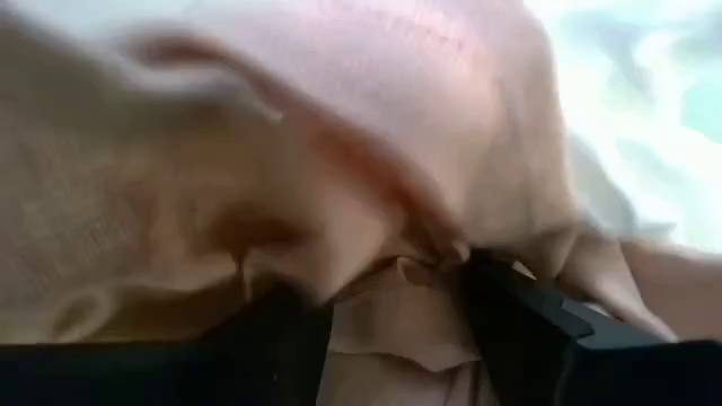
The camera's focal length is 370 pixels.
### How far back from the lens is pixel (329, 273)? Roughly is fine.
9 cm

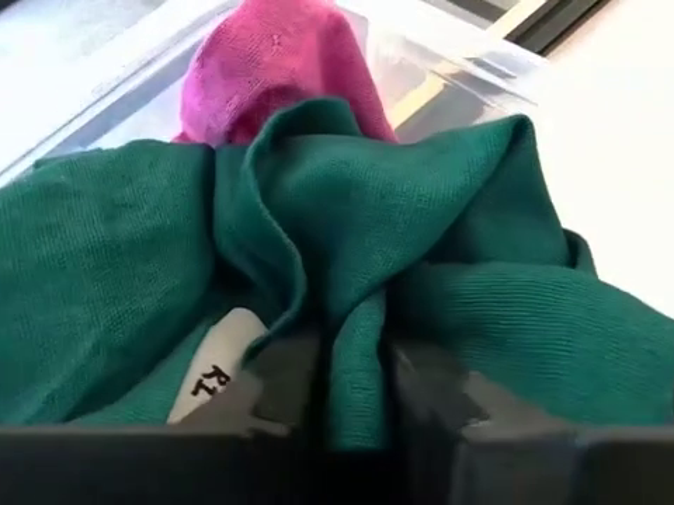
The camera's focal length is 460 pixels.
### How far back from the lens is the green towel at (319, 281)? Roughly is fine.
9 cm

